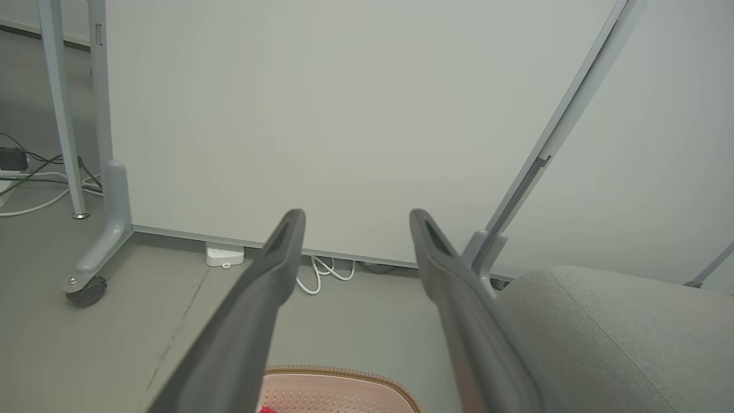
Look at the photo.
Of pixel (89, 184) and pixel (440, 154), the one farther from the camera is pixel (89, 184).
The distance of pixel (648, 190) from pixel (546, 215) is about 13.9 inches.
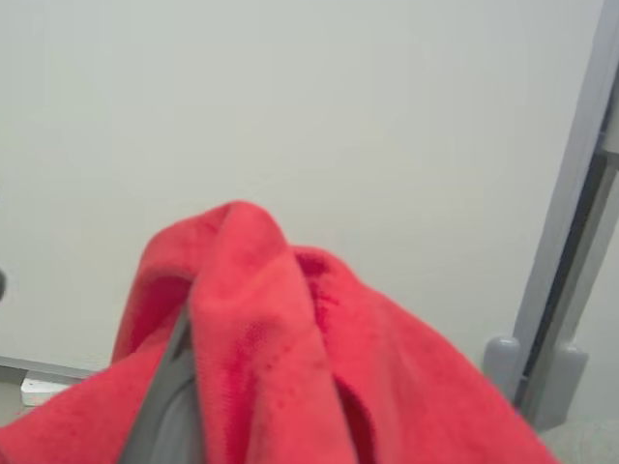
The distance of pixel (304, 201) from pixel (295, 75) is about 5.9 inches.
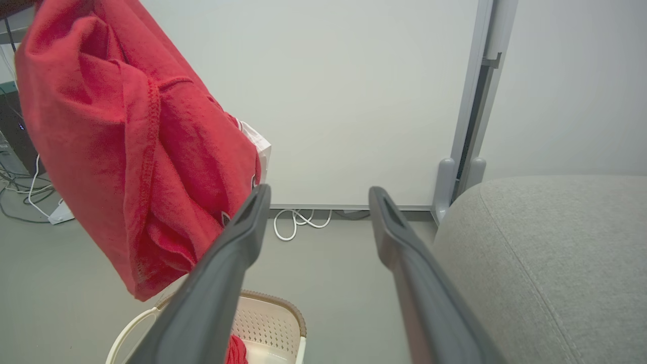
The distance of pixel (355, 222) from pixel (180, 212) is about 28.3 inches.
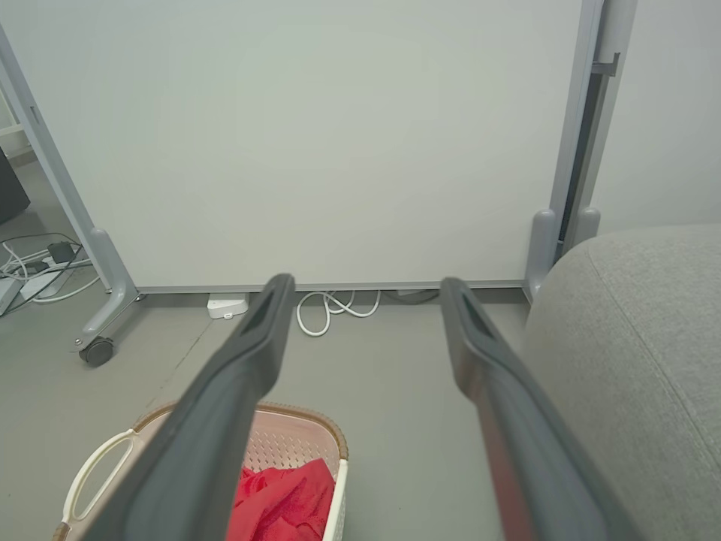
The distance of pixel (666, 243) from pixel (377, 508) is about 18.9 inches.
